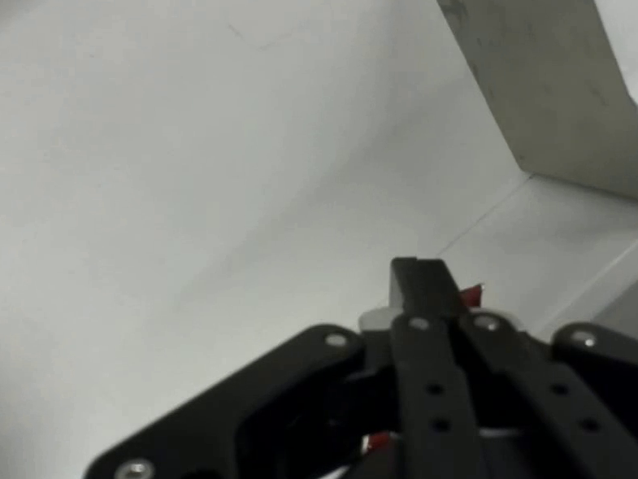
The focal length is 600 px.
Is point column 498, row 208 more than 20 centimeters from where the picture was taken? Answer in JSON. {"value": true}
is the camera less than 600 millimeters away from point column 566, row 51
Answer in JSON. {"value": true}
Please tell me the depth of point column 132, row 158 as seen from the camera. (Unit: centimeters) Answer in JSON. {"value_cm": 30}
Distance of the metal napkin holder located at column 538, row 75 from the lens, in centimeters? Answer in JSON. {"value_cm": 30}
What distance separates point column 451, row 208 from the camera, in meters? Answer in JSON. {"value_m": 0.37}
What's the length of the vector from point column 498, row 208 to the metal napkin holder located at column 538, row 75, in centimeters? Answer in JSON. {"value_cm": 10}
